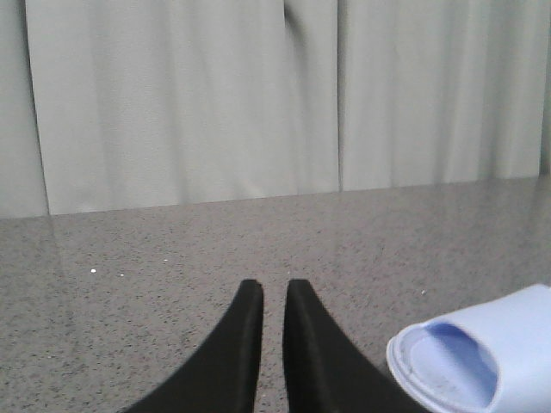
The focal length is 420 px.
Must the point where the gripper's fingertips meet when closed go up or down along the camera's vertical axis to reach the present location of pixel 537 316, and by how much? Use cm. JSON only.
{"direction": "down", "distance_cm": 4.0}

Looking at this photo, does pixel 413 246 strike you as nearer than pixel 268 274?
No

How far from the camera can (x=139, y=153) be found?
0.61 metres

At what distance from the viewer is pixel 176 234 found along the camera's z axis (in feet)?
1.73

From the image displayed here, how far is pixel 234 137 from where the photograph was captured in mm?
649

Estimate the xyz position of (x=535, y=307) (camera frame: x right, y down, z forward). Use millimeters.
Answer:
(153, 70, 253)

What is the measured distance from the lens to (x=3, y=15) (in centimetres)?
52.3

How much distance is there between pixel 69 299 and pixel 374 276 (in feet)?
0.94

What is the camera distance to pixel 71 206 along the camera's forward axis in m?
0.60

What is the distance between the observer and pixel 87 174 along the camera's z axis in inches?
23.42

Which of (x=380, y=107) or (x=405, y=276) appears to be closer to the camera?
(x=405, y=276)

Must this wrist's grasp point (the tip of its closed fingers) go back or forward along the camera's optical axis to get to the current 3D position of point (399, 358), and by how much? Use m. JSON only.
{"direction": "forward", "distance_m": 0.130}

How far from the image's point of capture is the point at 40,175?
58.6 centimetres

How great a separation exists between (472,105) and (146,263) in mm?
576

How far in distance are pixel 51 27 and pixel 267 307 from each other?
1.434 ft

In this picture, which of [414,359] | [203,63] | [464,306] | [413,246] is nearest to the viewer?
[414,359]

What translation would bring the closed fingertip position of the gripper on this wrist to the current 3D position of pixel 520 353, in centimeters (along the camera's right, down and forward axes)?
(12.7, 5.2, 10.6)

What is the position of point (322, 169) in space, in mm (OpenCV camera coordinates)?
(76, -33, 691)

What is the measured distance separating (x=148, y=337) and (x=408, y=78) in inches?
22.76

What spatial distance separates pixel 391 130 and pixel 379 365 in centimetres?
47.4

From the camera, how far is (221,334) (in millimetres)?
83

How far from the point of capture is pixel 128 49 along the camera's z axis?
1.852ft

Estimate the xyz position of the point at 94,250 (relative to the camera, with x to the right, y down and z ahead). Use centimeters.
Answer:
(-20.6, 7.0, 48.5)

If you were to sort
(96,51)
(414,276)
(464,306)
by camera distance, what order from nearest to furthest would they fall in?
1. (464,306)
2. (414,276)
3. (96,51)

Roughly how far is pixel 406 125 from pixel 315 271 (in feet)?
1.31

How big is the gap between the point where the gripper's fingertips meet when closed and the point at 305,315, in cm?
2.6

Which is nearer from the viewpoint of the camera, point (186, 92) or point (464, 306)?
point (464, 306)
